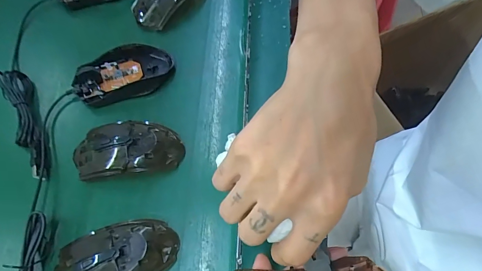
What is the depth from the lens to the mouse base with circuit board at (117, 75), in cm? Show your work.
Edge pixels: (72, 87), (173, 61)
Physical size parallel to the image plane ≈ 12.3 cm
Size in pixels = √((173 - 72)² + (87 - 61)²) = 104 px
Focal length ≈ 310 px
Depth = focal length · physical size / size in pixels = 310 · 12.3 / 104 = 36.7 cm
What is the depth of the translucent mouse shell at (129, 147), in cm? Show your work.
Edge pixels: (73, 158), (183, 143)
Physical size parallel to the image plane ≈ 11.3 cm
Size in pixels = √((183 - 73)² + (158 - 143)²) = 111 px
Depth = focal length · physical size / size in pixels = 310 · 11.3 / 111 = 31.6 cm
